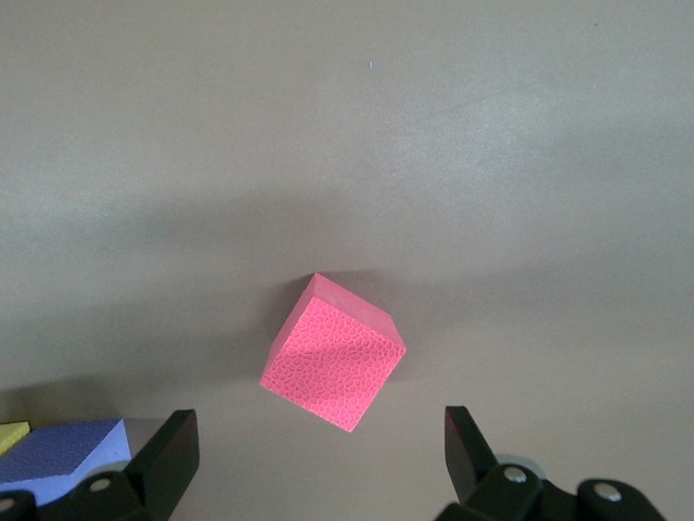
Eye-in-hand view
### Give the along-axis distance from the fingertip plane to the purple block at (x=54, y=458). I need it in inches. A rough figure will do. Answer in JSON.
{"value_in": 3}

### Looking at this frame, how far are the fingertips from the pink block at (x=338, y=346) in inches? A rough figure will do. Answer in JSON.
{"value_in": 3}

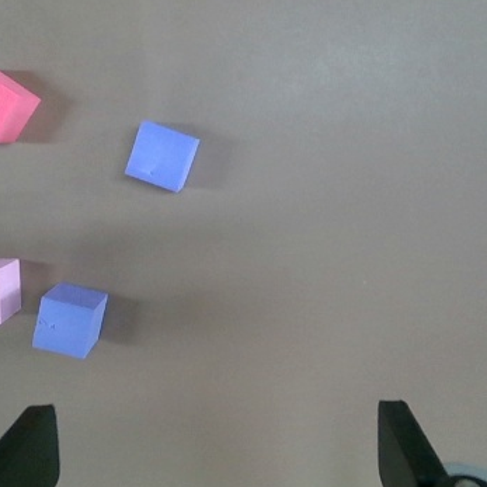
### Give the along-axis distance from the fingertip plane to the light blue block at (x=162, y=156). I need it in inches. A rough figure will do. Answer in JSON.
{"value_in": 17}

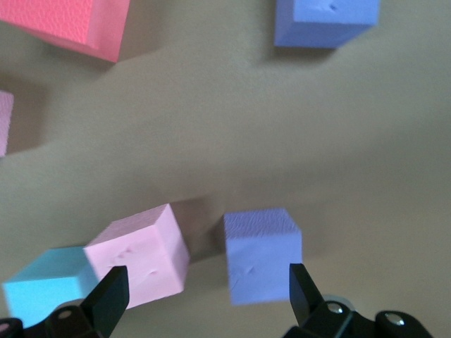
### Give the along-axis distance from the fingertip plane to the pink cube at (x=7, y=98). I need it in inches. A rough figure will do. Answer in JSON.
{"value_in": 4}

